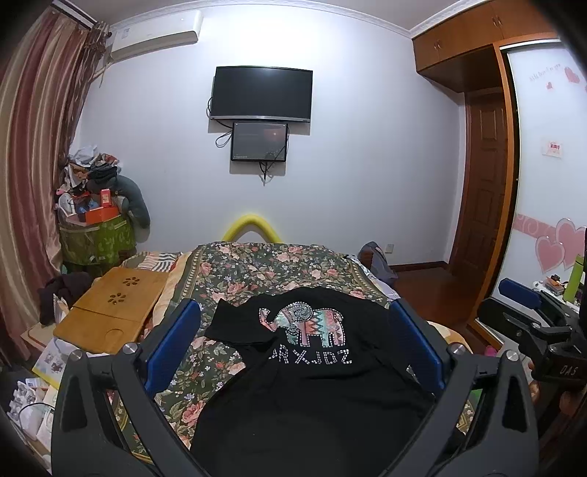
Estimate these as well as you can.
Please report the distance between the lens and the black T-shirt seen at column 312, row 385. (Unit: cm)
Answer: 30cm
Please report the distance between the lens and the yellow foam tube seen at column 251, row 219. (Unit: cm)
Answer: 170cm
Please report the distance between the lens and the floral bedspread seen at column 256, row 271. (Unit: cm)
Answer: 85cm
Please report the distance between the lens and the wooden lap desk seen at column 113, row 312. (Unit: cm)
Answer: 54cm
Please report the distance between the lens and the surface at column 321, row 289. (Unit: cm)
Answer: 64cm
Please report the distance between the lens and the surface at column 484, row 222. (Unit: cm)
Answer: 166cm
